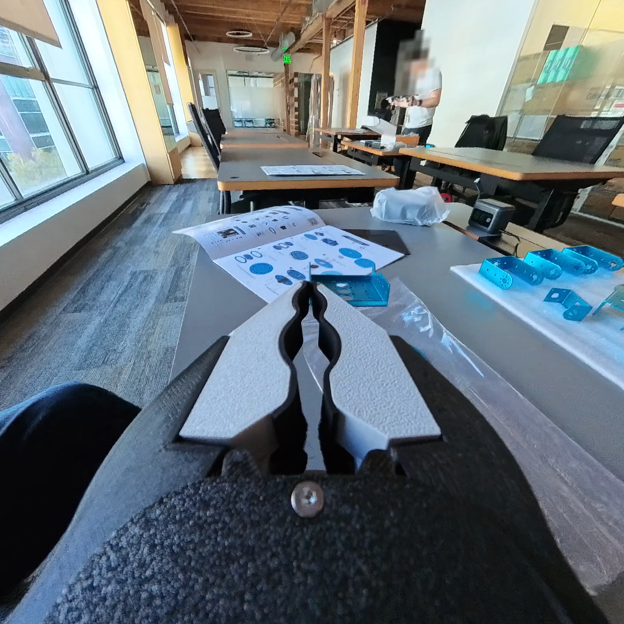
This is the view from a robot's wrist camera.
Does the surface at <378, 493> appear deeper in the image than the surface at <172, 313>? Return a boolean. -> False
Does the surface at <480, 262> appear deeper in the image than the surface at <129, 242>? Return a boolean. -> False
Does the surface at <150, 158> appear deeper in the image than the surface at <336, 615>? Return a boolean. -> True
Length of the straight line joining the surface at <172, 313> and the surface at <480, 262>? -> Roughly 5.2 ft.
